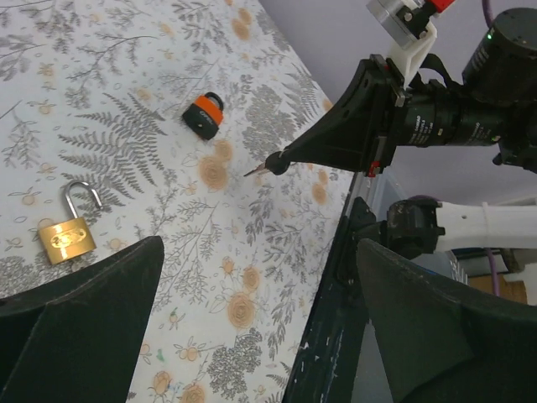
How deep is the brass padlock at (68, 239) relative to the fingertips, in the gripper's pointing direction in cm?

7.0

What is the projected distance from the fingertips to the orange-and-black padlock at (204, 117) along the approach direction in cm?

25.4

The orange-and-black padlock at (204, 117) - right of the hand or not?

no

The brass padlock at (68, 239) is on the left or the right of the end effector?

left

